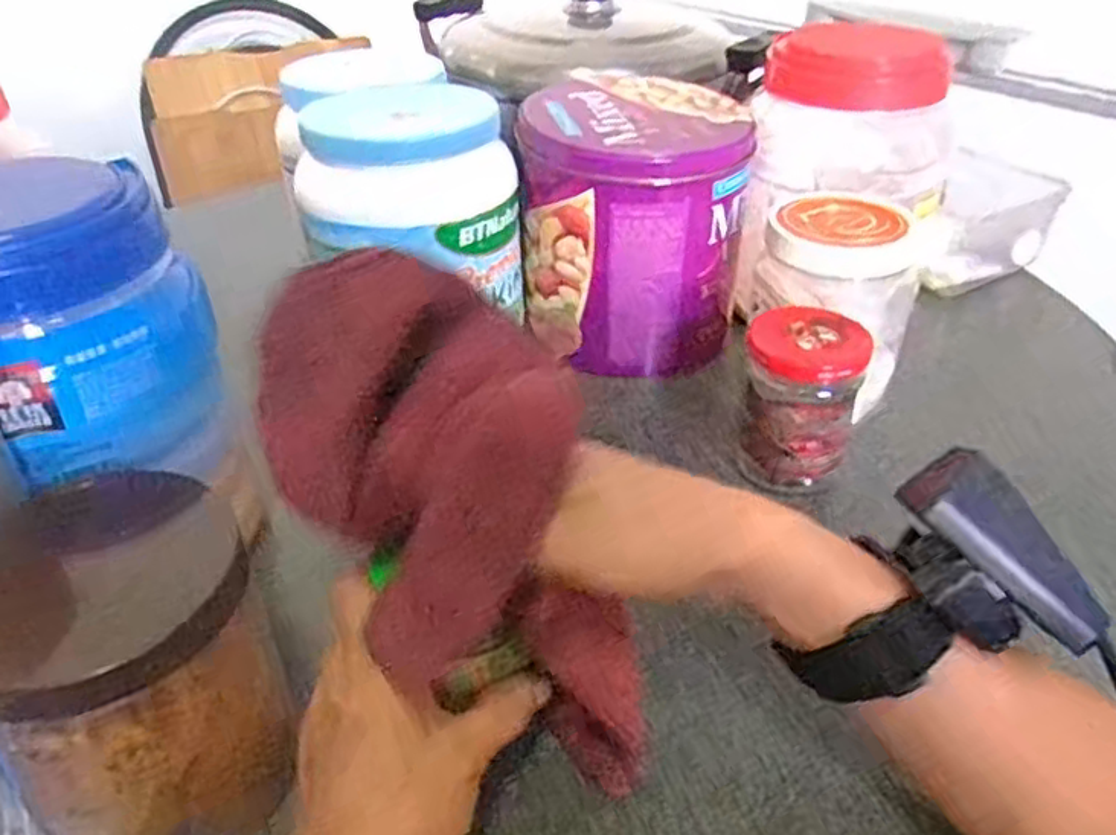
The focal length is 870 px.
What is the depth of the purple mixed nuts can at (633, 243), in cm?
59.8
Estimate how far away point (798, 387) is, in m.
0.462
